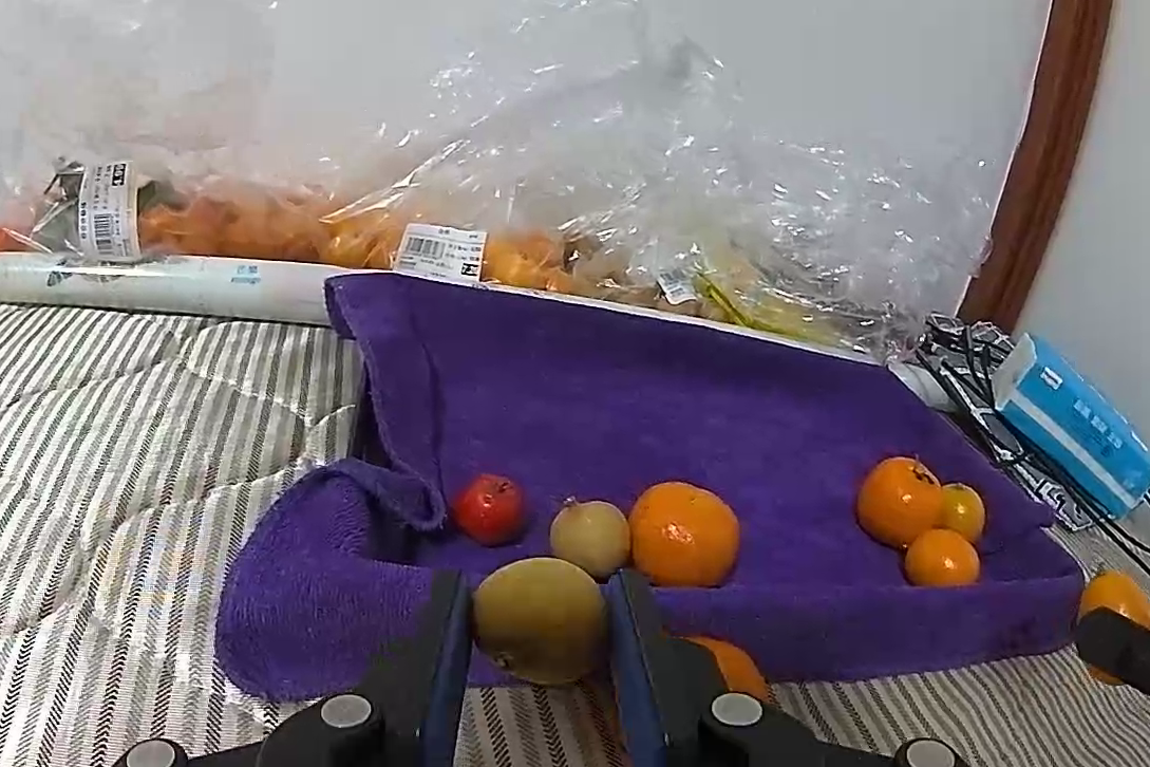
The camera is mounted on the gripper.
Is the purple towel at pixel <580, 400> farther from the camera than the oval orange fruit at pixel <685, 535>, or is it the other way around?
purple towel
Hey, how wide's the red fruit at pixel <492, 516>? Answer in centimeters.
2.4
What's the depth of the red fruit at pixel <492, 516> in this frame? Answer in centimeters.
21.7
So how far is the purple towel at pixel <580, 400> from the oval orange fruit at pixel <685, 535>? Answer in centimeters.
12.5
